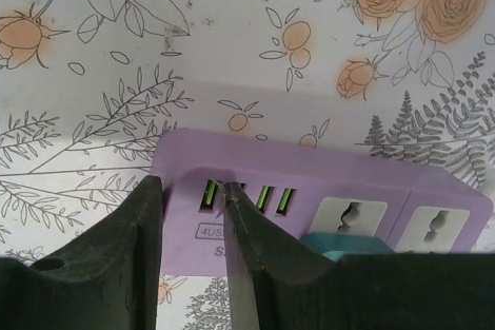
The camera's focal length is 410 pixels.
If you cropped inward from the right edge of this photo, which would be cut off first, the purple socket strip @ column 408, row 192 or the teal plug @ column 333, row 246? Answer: the purple socket strip
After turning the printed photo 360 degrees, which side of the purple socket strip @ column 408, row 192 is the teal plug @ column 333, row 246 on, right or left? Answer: left
